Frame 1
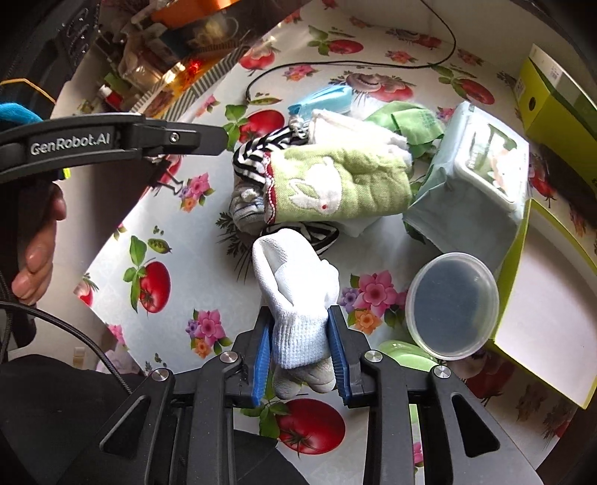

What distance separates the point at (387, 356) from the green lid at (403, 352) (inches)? 2.4
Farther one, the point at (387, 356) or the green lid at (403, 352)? green lid at (403, 352)
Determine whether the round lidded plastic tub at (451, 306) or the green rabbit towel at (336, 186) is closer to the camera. round lidded plastic tub
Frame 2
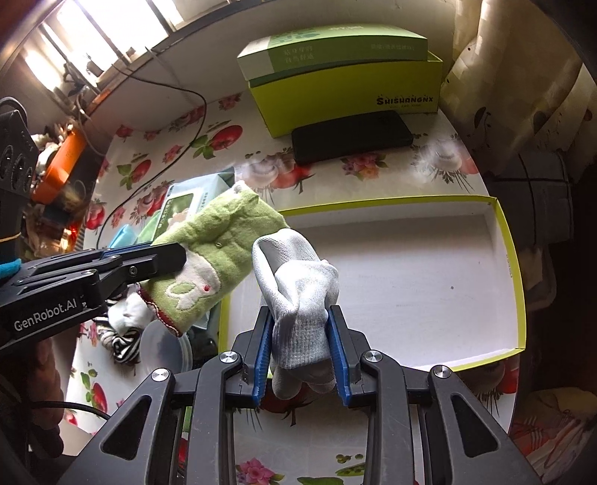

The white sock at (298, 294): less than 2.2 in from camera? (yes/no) no
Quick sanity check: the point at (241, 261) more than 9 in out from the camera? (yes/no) no
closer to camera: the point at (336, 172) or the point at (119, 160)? point at (336, 172)
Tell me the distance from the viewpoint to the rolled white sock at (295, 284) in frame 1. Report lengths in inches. 4.2
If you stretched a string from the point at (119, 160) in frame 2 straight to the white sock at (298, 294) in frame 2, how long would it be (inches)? 24.3
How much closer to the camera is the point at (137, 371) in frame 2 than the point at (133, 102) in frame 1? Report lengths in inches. 7.2
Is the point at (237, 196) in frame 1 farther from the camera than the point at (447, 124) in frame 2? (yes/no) no
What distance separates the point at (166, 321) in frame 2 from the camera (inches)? 4.8
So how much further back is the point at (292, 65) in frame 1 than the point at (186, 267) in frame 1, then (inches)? 2.0
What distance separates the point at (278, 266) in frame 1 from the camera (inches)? 4.6
